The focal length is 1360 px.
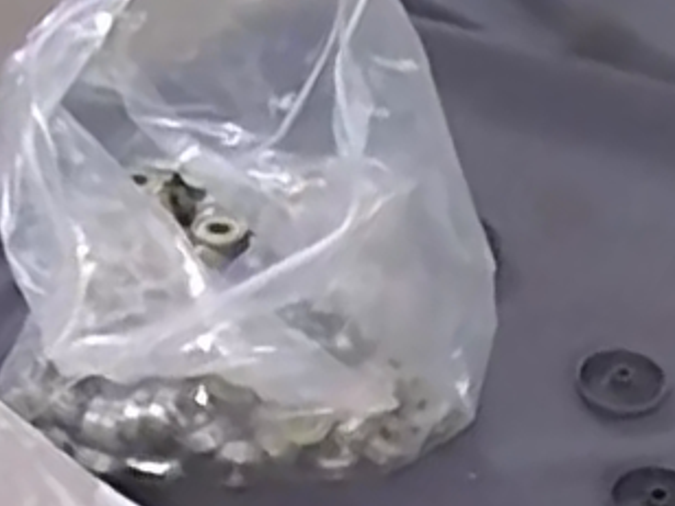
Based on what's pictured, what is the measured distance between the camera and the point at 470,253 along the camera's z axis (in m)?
0.48

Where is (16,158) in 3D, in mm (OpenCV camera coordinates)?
(-103, -30, 438)

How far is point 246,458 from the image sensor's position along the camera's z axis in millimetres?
479

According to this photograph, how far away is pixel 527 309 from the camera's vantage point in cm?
55.2

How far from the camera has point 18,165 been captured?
1.438ft

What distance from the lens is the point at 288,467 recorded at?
0.48 meters

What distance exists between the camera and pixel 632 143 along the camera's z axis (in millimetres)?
629

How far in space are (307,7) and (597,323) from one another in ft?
0.56

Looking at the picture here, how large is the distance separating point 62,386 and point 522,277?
0.648 ft

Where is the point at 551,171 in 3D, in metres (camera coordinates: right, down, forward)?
(0.095, -0.036, 0.611)

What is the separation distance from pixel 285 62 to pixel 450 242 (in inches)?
4.25

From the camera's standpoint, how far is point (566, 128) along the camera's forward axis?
624 mm

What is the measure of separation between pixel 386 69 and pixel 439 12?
8.33 inches

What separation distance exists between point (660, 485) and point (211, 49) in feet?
0.79

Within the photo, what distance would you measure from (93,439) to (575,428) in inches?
7.05

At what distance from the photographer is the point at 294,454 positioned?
483 millimetres

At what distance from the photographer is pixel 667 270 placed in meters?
0.58

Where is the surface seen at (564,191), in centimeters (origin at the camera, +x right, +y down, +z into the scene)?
(10.0, -2.7, 60.9)
